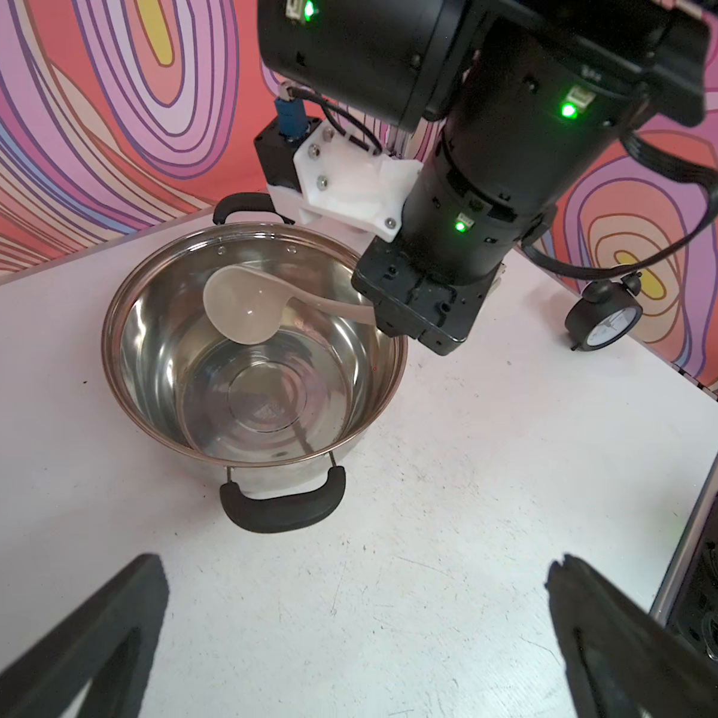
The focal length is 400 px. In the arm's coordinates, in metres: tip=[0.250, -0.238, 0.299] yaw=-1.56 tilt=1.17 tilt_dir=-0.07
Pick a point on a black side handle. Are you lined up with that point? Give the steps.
Black side handle: pixel (279, 514)
Where the gripper would land if it went straight down: (298, 672)
Offset right in the picture ≈ -0.025 m
Offset up in the picture ≈ 0.069 m
Picture right, in the arm's axes = (cos(yaw), sin(yaw)) = (cos(-1.56), sin(-1.56)) = (0.011, -1.000)
Picture up, in the arm's axes = (-sin(yaw), cos(yaw)) = (1.000, 0.011)
Move = offset right × picture right + offset up × picture up = -0.025 × (0.011, -1.000) + 0.069 × (1.000, 0.011) = (0.069, 0.026) m
New position = tip + move = (0.250, -0.238) + (0.069, 0.026) = (0.319, -0.212) m
Length of the move = √(0.069² + 0.026²) = 0.074 m
Lined up (within 0.02 m)? 0.074 ≥ 0.02, so no
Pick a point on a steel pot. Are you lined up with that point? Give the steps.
Steel pot: pixel (267, 410)
Where the gripper would land if it went straight down: (298, 672)
Offset right in the picture ≈ -0.054 m
Offset up in the picture ≈ 0.215 m
Picture right, in the arm's axes = (cos(yaw), sin(yaw)) = (cos(-1.56), sin(-1.56)) = (0.011, -1.000)
Picture up, in the arm's axes = (-sin(yaw), cos(yaw)) = (1.000, 0.011)
Move = offset right × picture right + offset up × picture up = -0.054 × (0.011, -1.000) + 0.215 × (1.000, 0.011) = (0.214, 0.056) m
New position = tip + move = (0.250, -0.238) + (0.214, 0.056) = (0.464, -0.182) m
Length of the move = √(0.214² + 0.056²) = 0.221 m
Lined up (within 0.02 m)? 0.221 ≥ 0.02, so no
